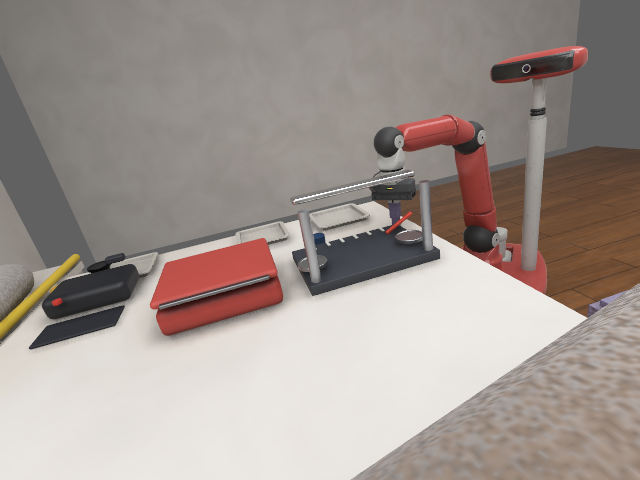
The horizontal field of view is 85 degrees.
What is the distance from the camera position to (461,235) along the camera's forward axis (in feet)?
9.000

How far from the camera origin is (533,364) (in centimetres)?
15.6

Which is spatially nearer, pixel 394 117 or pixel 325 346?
pixel 325 346

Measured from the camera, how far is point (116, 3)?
9.796 feet

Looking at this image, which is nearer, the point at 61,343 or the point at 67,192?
the point at 61,343

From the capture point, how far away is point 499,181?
3.855 metres

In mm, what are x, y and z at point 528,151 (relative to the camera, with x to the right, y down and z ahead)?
(703, -298, 1170)

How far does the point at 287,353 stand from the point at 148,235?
11.627 ft

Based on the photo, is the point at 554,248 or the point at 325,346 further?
the point at 554,248

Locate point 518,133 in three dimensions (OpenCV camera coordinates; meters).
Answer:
(2.553, -1.370, 4.459)

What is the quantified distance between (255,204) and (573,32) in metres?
4.357

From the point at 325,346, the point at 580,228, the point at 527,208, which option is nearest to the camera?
the point at 325,346

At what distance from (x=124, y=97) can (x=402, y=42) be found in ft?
9.372

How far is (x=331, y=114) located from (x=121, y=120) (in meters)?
2.071

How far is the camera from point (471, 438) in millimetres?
117

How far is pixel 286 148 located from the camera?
375.6 centimetres

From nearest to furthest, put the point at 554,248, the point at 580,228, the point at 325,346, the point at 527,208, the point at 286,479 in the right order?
the point at 286,479 < the point at 325,346 < the point at 527,208 < the point at 554,248 < the point at 580,228

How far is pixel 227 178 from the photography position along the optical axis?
369.5 cm

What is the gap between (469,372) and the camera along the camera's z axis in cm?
50.0

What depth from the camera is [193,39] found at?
321.5cm

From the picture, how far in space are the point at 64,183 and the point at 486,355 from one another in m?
3.947

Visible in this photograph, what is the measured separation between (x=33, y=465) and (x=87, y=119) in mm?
3534

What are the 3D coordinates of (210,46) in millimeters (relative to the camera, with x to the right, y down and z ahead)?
(-1032, -1824, 3268)
